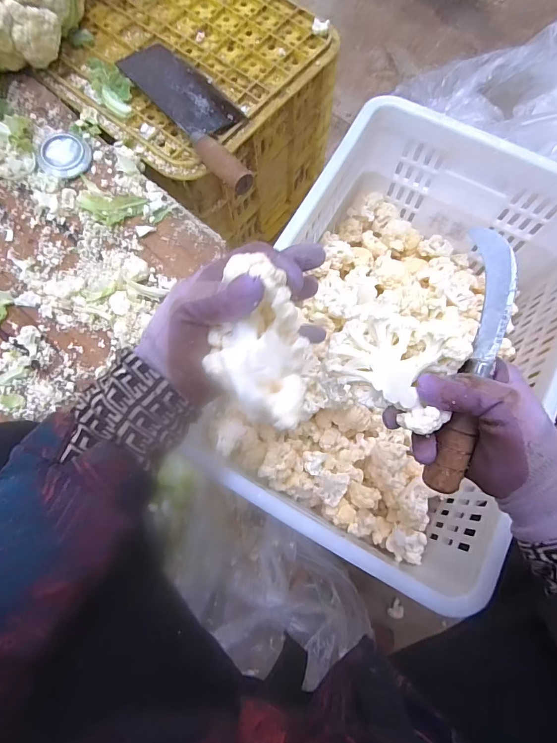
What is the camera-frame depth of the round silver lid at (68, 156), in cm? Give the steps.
Opposite edges: (37, 156), (92, 156)
Real span across the line of sight ~ 6.9 cm
Span in pixels = 92 - 37 = 55 px
Focal length ~ 390 px
Distance from the camera = focal length * real span / span in pixels = 390 * 6.9 / 55 = 48.9 cm
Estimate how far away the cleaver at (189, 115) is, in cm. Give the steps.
Opposite edges: (135, 51), (253, 184)
Real span across the line of sight ~ 22.7 cm
Span in pixels = sqrt((253 - 135)**2 + (184 - 51)**2) = 178 px
Distance from the camera = focal length * real span / span in pixels = 390 * 22.7 / 178 = 49.7 cm
